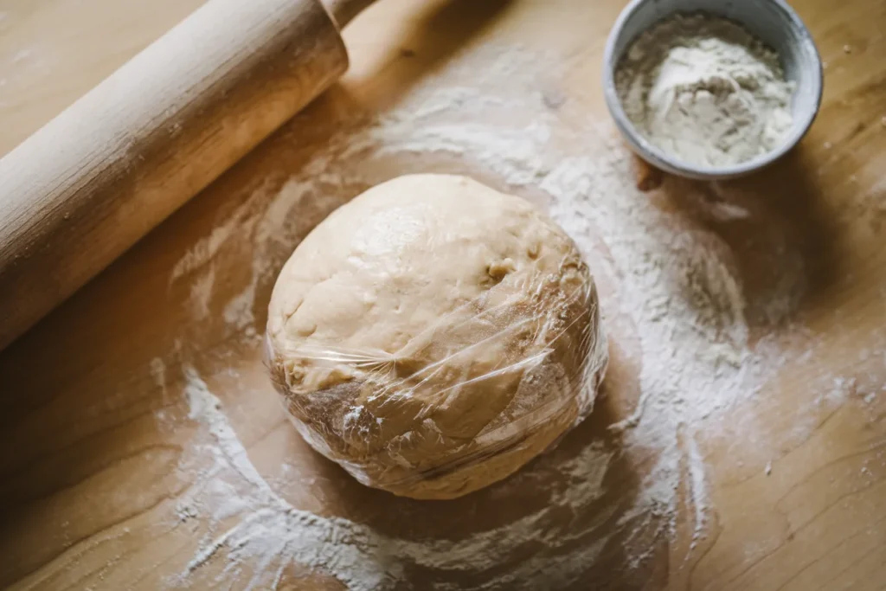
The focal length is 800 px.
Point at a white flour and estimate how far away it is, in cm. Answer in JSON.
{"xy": [704, 91], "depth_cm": 34.0}
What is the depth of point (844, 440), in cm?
34.6
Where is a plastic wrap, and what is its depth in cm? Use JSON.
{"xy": [441, 363], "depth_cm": 28.3}
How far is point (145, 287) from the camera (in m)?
0.351
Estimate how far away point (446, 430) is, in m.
0.287
